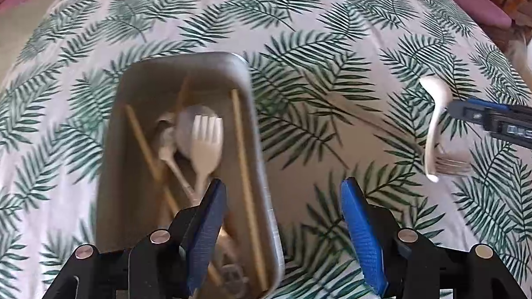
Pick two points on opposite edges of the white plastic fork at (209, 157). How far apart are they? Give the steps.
Actual size ≈ 2.5 cm
Opposite edges: (190, 156), (220, 159)
Size in pixels = √((220 - 190)² + (159 - 156)²) = 30 px
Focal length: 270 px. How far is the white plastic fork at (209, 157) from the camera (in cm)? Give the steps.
Depth = focal length × actual size / size in pixels = 270 × 2.5 / 30 = 22.5 cm
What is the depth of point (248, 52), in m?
0.321
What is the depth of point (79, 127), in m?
0.230
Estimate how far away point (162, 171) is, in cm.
20.2
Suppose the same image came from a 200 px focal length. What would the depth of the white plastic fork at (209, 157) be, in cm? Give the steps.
Depth = focal length × actual size / size in pixels = 200 × 2.5 / 30 = 16.7 cm
